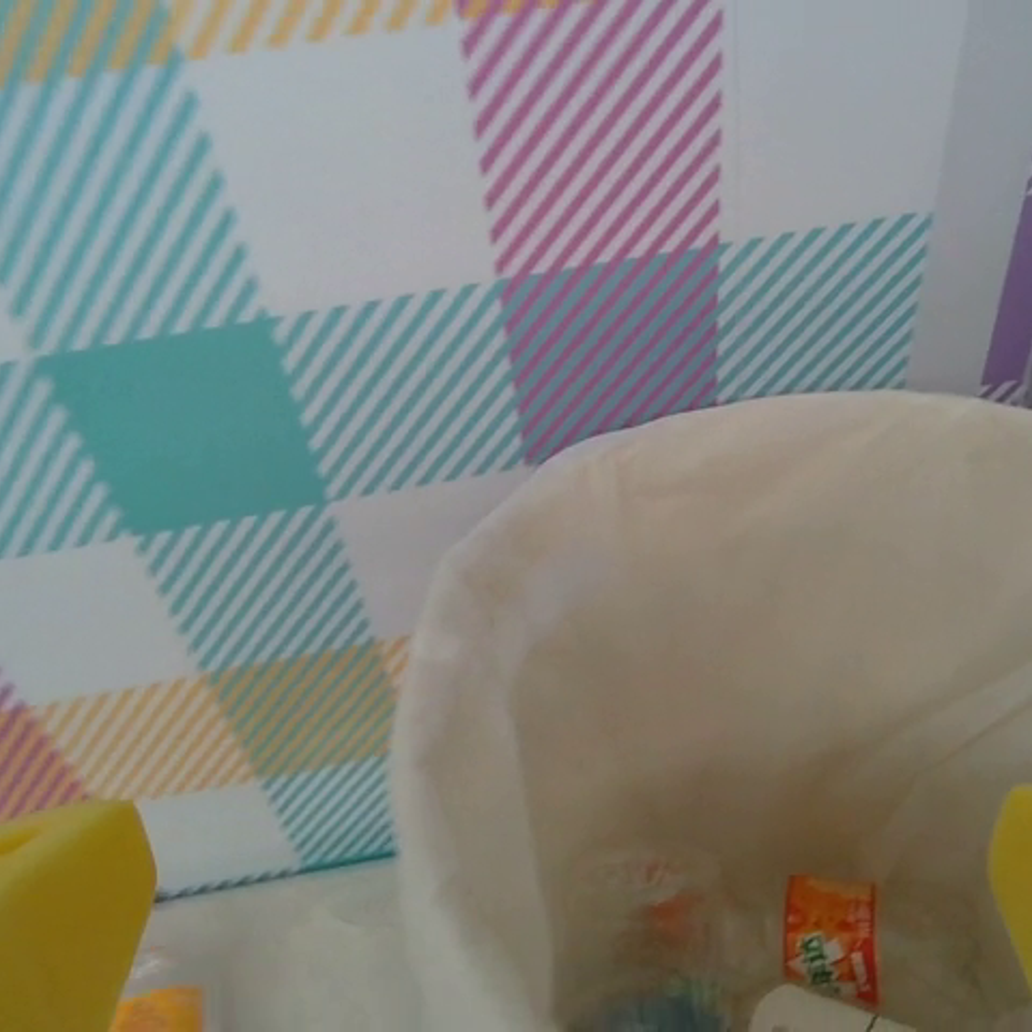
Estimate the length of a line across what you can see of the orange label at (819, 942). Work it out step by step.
True size ≈ 4.2 cm
Endpoints: (783, 942), (876, 942)
Apparent size = 876 - 783 = 93 px
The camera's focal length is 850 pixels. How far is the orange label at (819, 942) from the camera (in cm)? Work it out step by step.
Depth = focal length * true size / apparent size = 850 * 4.2 / 93 = 38.4 cm
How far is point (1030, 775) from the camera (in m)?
0.328
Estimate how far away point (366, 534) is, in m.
0.384
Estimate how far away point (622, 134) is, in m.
0.298
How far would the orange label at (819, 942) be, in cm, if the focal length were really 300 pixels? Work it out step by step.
Depth = focal length * true size / apparent size = 300 * 4.2 / 93 = 13.5 cm
